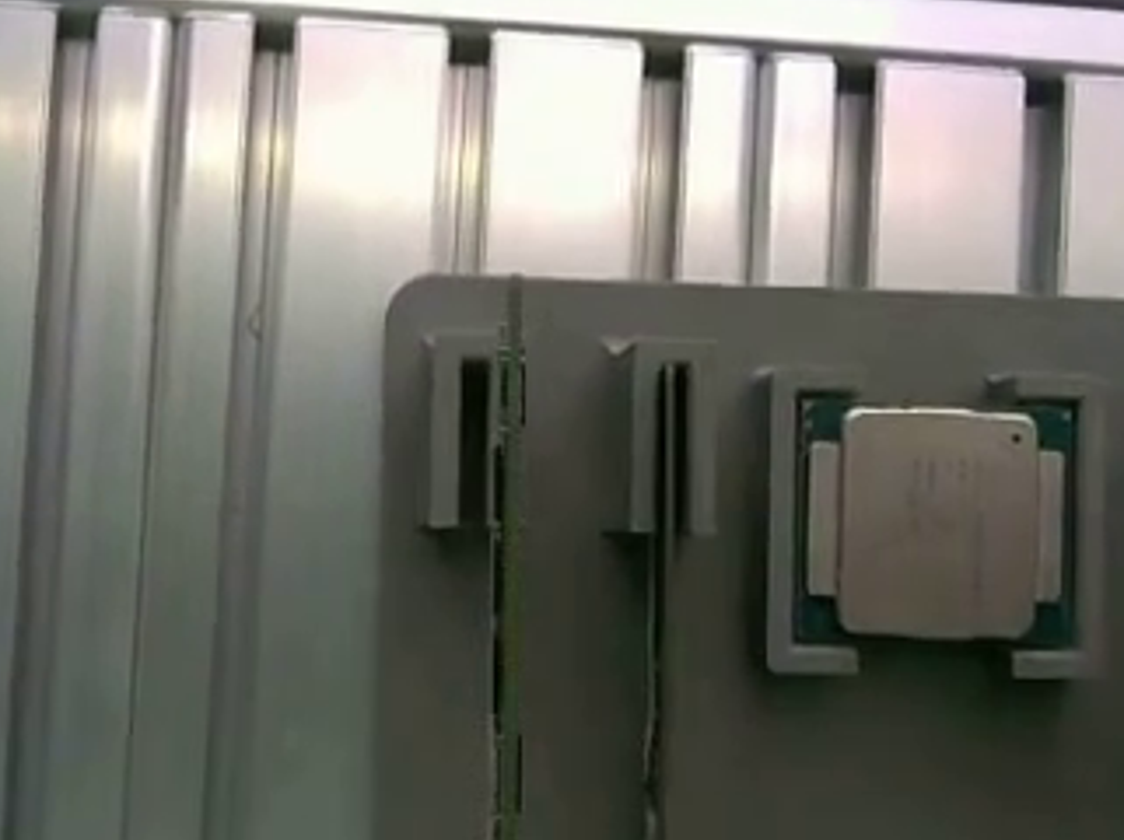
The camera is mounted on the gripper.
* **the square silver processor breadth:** 4 centimeters.
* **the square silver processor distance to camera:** 26 centimeters.
